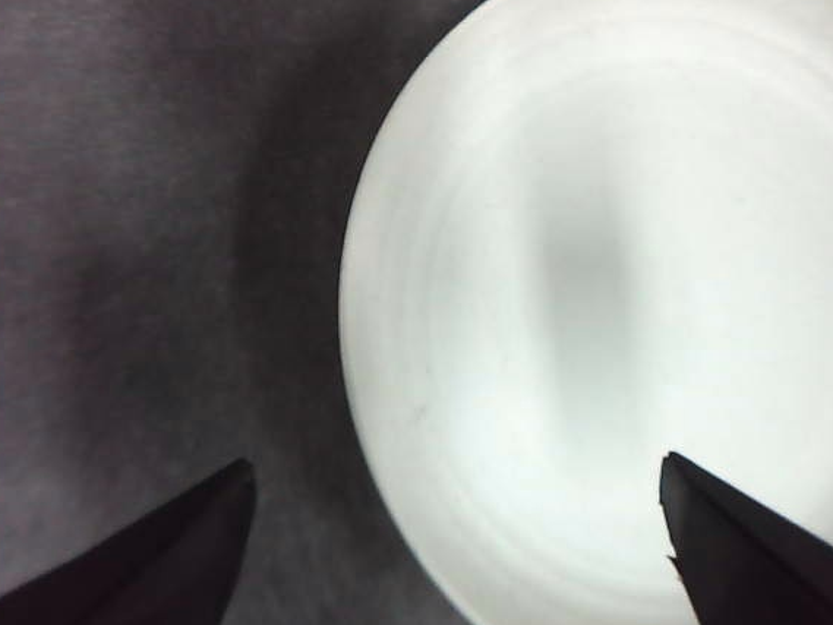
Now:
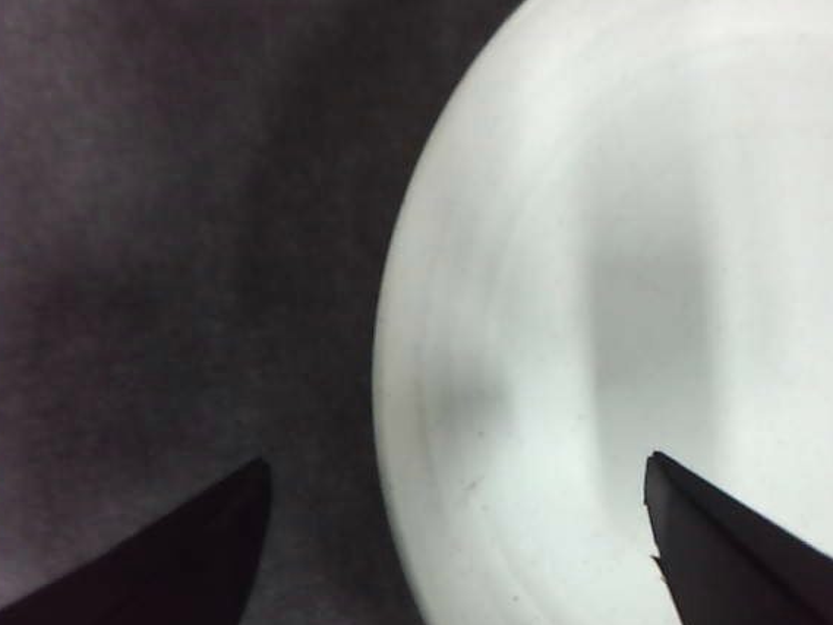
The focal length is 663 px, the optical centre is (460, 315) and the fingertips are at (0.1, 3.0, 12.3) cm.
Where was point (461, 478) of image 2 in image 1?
[412, 404]
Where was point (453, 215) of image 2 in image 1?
[400, 195]
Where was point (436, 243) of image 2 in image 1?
[388, 217]
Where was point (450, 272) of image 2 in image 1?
[399, 241]
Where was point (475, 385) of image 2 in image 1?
[422, 331]
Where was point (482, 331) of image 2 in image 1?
[427, 288]
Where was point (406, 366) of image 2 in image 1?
[364, 312]
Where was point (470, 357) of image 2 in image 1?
[418, 309]
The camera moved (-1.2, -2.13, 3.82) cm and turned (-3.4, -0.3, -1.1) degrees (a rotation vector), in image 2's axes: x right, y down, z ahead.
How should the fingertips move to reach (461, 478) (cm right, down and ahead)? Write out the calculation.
Same point in image 1: (412, 404)
Lens distortion: small
With the camera's turn undone = (412, 404) rotated by (3.4, 0.3, 1.1) degrees = (414, 363)
Shift in y = 363 - 478 = -115 px
Pixels from centre = 363 - 315 = 48 px
Depth = (focal length * move down - pixels from centre * move ahead) / shift = (663 * (-2.13) - 48 * 3.82) / (-115) = (-1412.19 - 183.36) / (-115) = -1595.55 / (-115) = 13.9 cm
Right of the camera = (x - centre x) * depth / focal length = (461 - 460) * 13.9 / 663 = 0.0 cm
Down from the camera = (y - centre y) * depth / focal length = (478 - 315) * 13.9 / 663 = 3.4 cm
From the fingertips = (right, down, depth) - fingertips = (0.0, 3.4, 13.9) - (0.1, 3.0, 12.3) = (-0.1, 0.4, 1.6) cm
Between the fingers? maybe
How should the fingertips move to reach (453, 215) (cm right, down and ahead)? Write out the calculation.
Same point in image 1: (400, 195)
Lens distortion: small
With the camera's turn undone = (400, 195) rotated by (3.4, 0.3, 1.1) degrees = (405, 153)
Shift in y = 153 - 215 = -62 px
Pixels from centre = 153 - 315 = -162 px
Depth = (focal length * move down - pixels from centre * move ahead) / shift = (663 * (-2.13) - (-162) * 3.82) / (-62) = (-1412.19 - (-618.84)) / (-62) = -793.35 / (-62) = 12.8 cm
Right of the camera = (x - centre x) * depth / focal length = (453 - 460) * 12.8 / 663 = -0.1 cm
Down from the camera = (y - centre y) * depth / focal length = (215 - 315) * 12.8 / 663 = -1.9 cm
From the fingertips = (right, down, depth) - fingertips = (-0.1, -1.9, 12.8) - (0.1, 3.0, 12.3) = (-0.2, -4.9, 0.5) cm
Between the fingers? no
